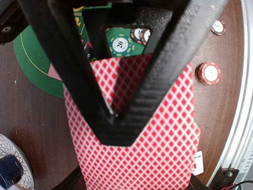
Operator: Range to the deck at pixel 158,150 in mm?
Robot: 55 mm.
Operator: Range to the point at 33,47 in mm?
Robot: 238 mm.
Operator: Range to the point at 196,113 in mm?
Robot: 226 mm.
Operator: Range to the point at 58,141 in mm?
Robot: 261 mm.
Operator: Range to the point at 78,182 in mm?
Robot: 62 mm.
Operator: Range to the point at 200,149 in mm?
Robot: 234 mm.
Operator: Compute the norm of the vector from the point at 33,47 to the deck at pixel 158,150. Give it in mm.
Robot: 334 mm.
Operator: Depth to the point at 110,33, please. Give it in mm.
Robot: 219 mm.
